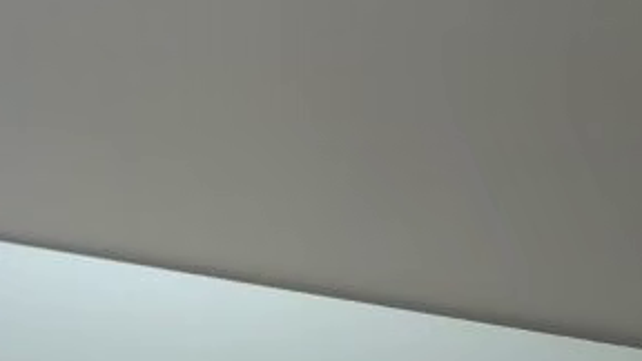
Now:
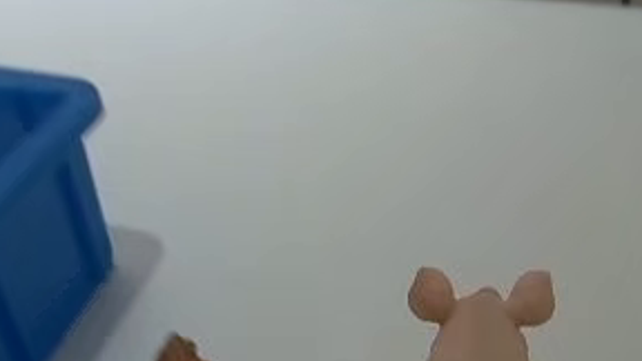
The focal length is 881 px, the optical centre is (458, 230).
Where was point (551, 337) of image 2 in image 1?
out of view
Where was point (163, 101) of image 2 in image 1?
out of view
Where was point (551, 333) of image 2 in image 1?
out of view
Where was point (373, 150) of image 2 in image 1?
out of view
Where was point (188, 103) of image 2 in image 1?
out of view
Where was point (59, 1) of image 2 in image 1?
[266, 329]
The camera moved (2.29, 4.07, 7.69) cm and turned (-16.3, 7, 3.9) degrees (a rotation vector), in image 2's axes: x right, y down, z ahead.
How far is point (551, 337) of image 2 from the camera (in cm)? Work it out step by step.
In image 1: out of view, so can't triangulate
Depth ≈ 31.0 cm
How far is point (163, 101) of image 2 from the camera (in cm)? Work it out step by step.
In image 1: out of view, so can't triangulate
Depth ≈ 41.8 cm
